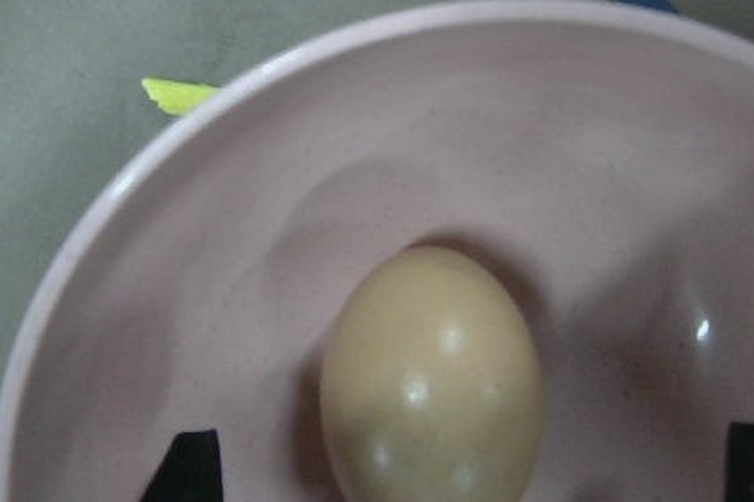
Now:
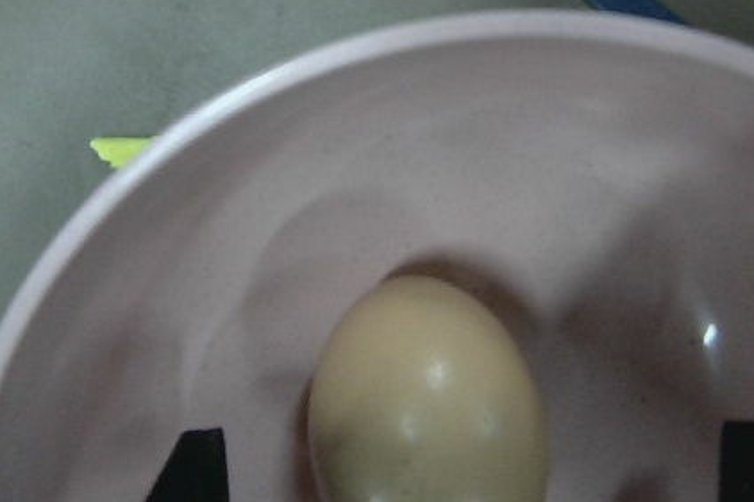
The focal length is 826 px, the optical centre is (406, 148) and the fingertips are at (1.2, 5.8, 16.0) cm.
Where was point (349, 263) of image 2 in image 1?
[373, 229]
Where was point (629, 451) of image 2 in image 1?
[606, 441]
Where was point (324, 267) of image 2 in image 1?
[350, 230]
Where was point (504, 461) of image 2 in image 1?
[506, 426]
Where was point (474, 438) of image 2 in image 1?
[481, 403]
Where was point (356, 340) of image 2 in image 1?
[377, 299]
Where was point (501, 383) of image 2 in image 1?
[510, 354]
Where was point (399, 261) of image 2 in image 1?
[420, 234]
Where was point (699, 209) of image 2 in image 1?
[712, 214]
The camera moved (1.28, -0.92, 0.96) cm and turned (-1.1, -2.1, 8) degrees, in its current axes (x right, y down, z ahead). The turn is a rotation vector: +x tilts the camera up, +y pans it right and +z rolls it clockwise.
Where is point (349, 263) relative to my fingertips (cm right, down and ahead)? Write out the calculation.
Same point in image 1: (373, 229)
Lens distortion: small
With the camera's turn undone = (373, 229) rotated by (1.1, 2.1, -8) degrees = (414, 215)
Disparity in x = 414 - 349 = 65 px
Pixels from centre = 414 - 406 = 8 px
Depth = (focal length × move right - pixels from centre × move ahead) / disparity = (826 × 1.28 - 8 × 0.96) / 65 = (1057.28 - 7.68) / 65 = 1049.6 / 65 = 16.1 cm
Right of the camera = (x - centre x) × depth / focal length = (349 - 406) × 16.1 / 826 = -1.1 cm
Down from the camera = (y - centre y) × depth / focal length = (263 - 148) × 16.1 / 826 = 2.2 cm
Offset = (right, down, depth) - fingertips = (-1.1, 2.2, 16.1) - (1.2, 5.8, 16.0) = (-2.3, -3.6, 0.1) cm
If I closed now, would that point be between the fingertips? no
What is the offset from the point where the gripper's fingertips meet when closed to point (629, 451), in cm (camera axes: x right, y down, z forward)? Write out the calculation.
Same point in image 1: (606, 441)
Lens distortion: small
With the camera's turn undone = (606, 441) rotated by (1.1, 2.1, -8) degrees = (675, 393)
Disparity in y = 393 - 451 = -58 px
Pixels from centre = 393 - 148 = 245 px
Depth = (focal length × move down - pixels from centre × move ahead) / disparity = (826 × (-0.92) - 245 × 0.96) / (-58) = (-759.92 - 235.2) / (-58) = -995.12 / (-58) = 17.2 cm
Right of the camera = (x - centre x) × depth / focal length = (629 - 406) × 17.2 / 826 = 4.6 cm
Down from the camera = (y - centre y) × depth / focal length = (451 - 148) × 17.2 / 826 = 6.3 cm
Offset = (right, down, depth) - fingertips = (4.6, 6.3, 17.2) - (1.2, 5.8, 16.0) = (3.4, 0.5, 1.2) cm
If I closed now, would that point be between the fingertips? maybe
